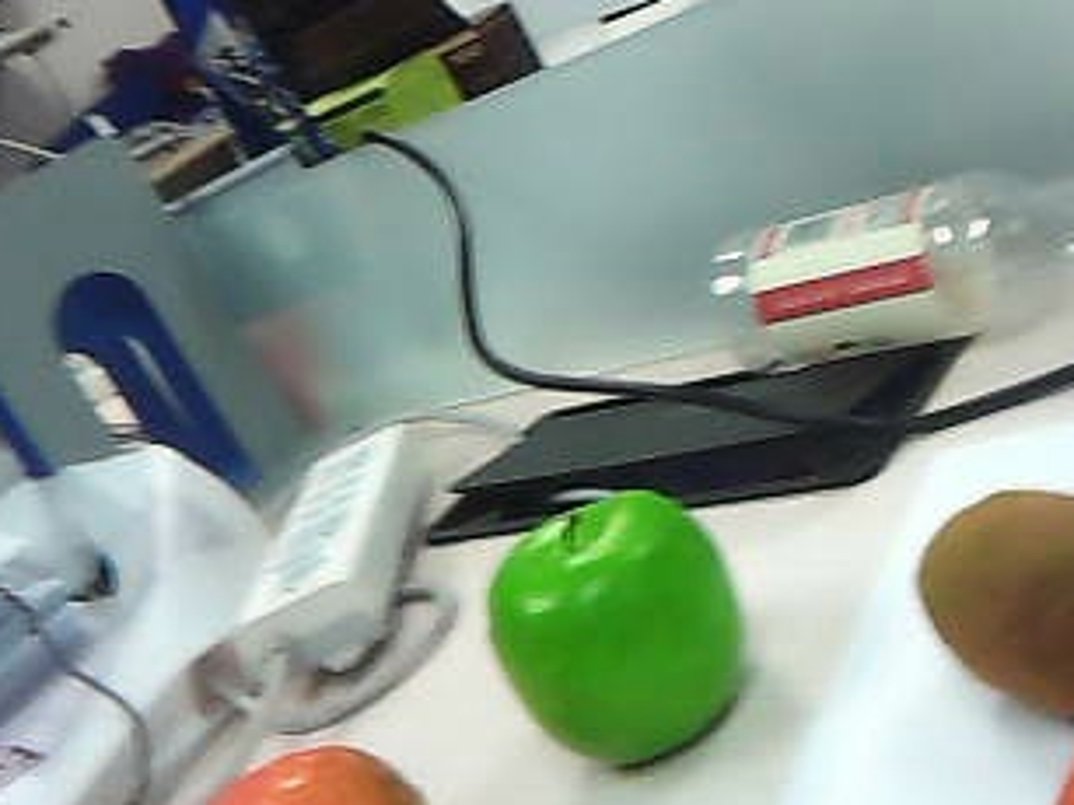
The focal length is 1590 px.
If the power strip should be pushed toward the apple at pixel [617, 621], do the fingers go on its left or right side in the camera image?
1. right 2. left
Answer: 2
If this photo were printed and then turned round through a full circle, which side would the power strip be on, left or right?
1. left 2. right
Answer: 1
